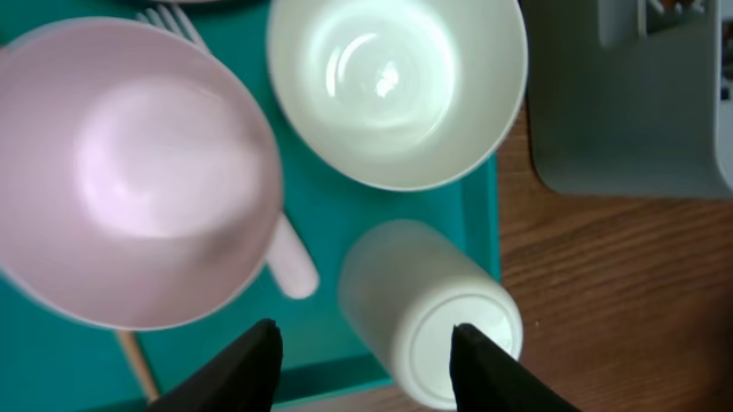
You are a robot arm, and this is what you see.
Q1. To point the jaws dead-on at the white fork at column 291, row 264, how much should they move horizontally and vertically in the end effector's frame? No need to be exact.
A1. left: 4 centimeters, then down: 5 centimeters

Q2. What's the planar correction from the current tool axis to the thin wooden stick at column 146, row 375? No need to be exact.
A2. left: 12 centimeters, then down: 10 centimeters

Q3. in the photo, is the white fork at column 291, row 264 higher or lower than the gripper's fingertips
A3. higher

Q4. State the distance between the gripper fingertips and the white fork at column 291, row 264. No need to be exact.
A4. approximately 12 centimeters

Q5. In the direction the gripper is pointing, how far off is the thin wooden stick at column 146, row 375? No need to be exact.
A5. approximately 7 centimeters

